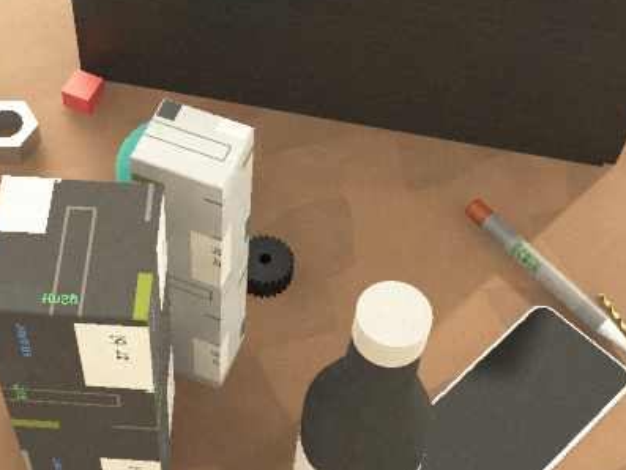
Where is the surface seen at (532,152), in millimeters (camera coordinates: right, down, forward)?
(147, -56, 813)

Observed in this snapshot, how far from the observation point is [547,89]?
760 mm

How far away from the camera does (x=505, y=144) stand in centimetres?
81.1

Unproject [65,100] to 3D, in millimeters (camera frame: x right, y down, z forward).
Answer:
(-171, -93, 805)

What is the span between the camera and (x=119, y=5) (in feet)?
2.495

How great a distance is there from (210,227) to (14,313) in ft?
0.385

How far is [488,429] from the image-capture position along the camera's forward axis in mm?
692

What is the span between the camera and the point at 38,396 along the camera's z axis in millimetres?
540

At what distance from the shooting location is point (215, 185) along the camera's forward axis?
53.0cm

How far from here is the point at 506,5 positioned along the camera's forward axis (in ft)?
2.318

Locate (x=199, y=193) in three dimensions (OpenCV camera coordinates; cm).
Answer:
(-5.2, -1.9, 53.9)

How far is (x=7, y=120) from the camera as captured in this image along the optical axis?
79.0cm

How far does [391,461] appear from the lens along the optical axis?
1.737ft

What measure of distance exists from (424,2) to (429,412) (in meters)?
0.280
